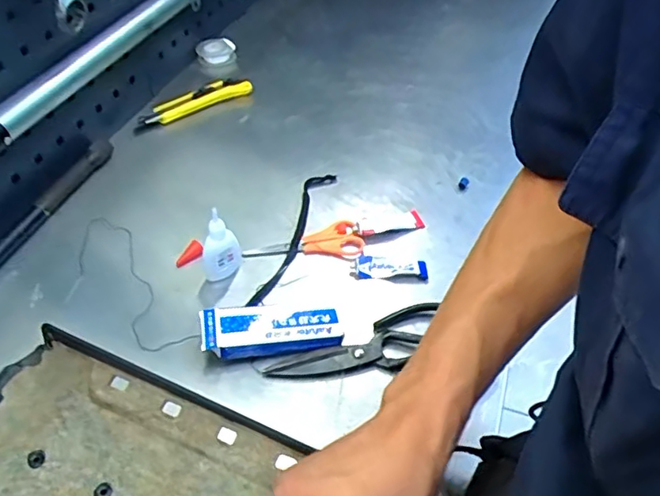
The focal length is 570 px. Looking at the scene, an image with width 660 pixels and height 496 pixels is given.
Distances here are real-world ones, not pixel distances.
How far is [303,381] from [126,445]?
152 mm

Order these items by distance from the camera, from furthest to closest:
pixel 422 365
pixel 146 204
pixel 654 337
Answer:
pixel 146 204 > pixel 422 365 > pixel 654 337

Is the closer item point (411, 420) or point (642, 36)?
point (642, 36)

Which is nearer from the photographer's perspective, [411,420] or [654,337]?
[654,337]

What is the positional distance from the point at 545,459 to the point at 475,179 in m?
0.45

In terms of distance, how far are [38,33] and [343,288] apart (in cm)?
38.4

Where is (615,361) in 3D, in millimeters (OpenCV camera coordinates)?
(114, 45, 229)

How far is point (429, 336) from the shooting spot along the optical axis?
36.5 cm

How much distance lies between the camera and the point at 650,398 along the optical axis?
0.21 meters

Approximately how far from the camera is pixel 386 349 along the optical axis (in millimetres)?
530

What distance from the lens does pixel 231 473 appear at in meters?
0.40

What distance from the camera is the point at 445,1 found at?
1.07 m

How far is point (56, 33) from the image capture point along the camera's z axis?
22.41 inches

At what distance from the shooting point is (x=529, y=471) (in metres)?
0.30

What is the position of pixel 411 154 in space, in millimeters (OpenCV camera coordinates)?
(105, -121, 740)

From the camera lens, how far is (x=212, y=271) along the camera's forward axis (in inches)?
22.51

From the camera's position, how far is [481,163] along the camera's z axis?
2.386ft

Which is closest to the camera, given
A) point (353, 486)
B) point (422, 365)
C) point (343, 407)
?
point (353, 486)

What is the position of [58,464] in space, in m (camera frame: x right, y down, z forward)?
(-0.193, 0.153, 0.407)

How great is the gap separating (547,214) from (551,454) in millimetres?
147

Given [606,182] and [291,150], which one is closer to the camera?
[606,182]

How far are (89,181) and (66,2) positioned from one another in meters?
0.20

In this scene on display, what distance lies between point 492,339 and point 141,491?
259 millimetres
